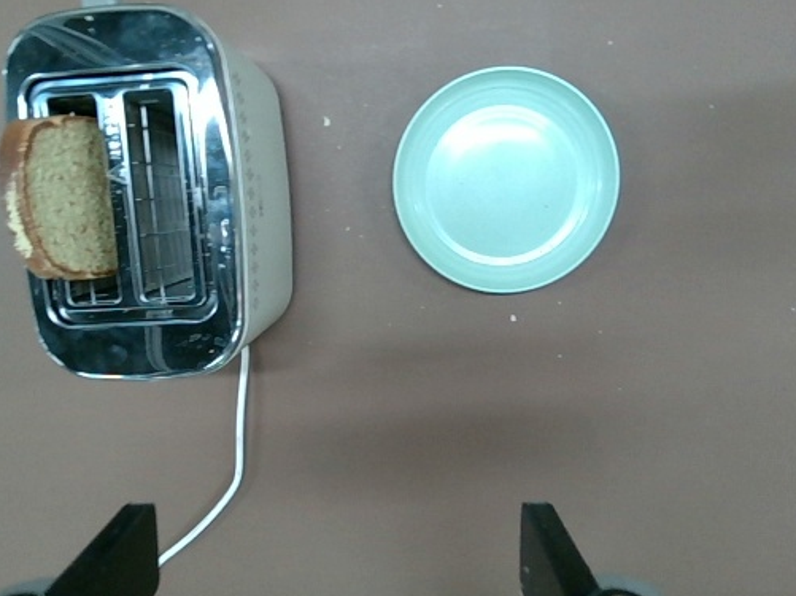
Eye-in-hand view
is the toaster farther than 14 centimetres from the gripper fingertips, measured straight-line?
Yes
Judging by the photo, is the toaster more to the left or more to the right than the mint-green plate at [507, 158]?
left
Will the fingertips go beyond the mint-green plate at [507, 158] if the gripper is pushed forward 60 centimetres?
Yes
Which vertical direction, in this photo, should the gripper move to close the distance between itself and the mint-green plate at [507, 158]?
up
